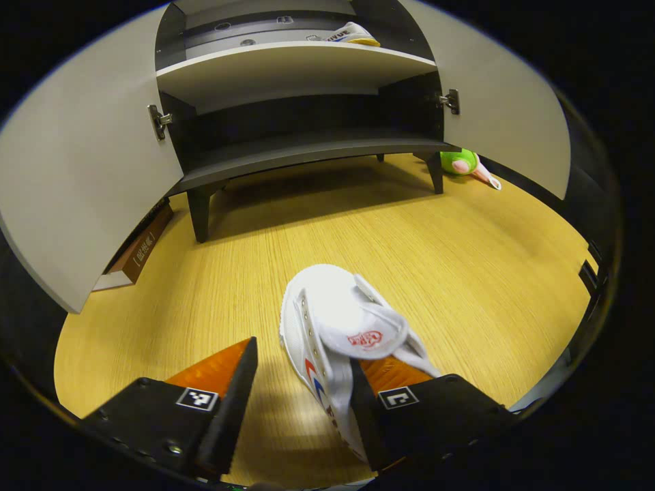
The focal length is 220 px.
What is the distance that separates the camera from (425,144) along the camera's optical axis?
0.28m

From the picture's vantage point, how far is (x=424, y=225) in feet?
0.97

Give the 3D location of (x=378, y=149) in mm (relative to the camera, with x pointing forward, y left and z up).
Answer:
(263, -72, 145)

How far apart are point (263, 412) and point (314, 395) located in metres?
0.05

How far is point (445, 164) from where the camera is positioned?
1.380 ft

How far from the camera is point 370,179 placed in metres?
0.43

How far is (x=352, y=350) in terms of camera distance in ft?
0.39

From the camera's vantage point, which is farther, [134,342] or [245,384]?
[134,342]

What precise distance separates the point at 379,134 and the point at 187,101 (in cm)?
37.3

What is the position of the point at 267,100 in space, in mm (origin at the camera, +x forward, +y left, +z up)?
(371, 119, 368)

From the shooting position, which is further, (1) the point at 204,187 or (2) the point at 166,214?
(2) the point at 166,214

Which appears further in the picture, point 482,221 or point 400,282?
point 482,221

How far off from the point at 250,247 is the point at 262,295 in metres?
0.10

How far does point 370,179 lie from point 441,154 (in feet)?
0.63

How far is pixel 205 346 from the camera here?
169mm

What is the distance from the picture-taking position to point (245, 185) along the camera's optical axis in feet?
1.57

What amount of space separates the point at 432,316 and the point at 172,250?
38.5 centimetres

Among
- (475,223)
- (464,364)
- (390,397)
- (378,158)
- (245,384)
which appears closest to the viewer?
(390,397)

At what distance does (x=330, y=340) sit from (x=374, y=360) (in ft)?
0.11

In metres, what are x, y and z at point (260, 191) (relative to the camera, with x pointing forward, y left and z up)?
(0.437, 0.139, 0.133)

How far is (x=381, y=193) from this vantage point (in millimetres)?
382

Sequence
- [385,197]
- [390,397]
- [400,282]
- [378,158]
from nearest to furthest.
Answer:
[390,397] → [400,282] → [385,197] → [378,158]

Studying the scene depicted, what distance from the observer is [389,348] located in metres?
0.12
